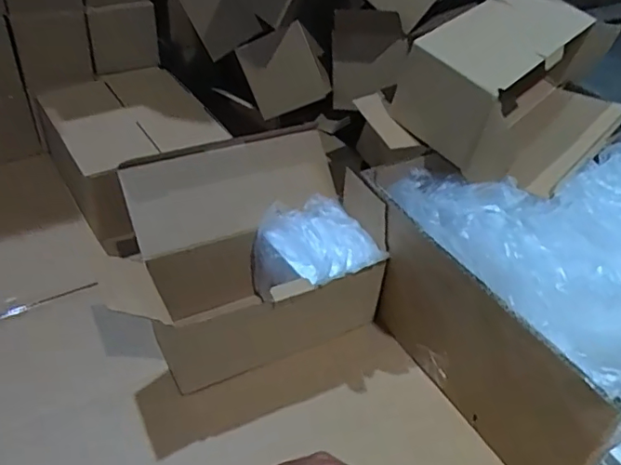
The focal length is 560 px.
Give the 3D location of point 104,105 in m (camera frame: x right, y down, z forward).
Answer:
(-0.265, -0.163, 0.721)

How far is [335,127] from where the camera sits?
71.6 cm

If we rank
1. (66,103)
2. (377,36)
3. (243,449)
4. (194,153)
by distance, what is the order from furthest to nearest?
(66,103) > (377,36) > (194,153) > (243,449)

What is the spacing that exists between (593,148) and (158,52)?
0.606m

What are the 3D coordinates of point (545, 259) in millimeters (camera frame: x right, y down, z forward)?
(187, 22, 445)

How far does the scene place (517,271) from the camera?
0.435 m

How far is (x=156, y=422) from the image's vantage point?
0.494 meters

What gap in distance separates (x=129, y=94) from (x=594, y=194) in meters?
0.561

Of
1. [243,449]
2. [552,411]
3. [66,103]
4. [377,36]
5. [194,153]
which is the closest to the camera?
[552,411]

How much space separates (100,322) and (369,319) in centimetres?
27.4

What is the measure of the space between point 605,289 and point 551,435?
4.74 inches

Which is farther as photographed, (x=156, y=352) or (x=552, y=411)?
(x=156, y=352)

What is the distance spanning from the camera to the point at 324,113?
69.5cm

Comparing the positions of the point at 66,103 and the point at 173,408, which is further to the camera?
the point at 66,103

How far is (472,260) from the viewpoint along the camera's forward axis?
44.2cm

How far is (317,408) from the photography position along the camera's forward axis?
51.6 centimetres

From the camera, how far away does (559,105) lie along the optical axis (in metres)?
0.649

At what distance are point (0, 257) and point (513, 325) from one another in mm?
535

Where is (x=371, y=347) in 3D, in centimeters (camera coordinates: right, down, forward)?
(6.2, 11.7, 57.1)

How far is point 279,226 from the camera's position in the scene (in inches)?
21.65

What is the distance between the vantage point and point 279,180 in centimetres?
58.4

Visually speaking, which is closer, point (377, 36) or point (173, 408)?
point (173, 408)

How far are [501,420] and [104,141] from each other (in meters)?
0.525
